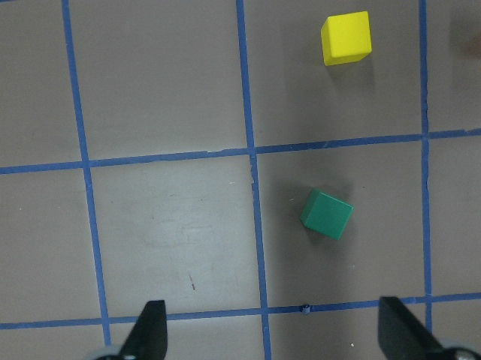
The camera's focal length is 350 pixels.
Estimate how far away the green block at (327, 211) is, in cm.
44.9
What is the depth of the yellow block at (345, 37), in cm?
44.8
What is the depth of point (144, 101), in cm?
48.8
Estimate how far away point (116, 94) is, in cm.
48.8
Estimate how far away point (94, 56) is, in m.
0.48
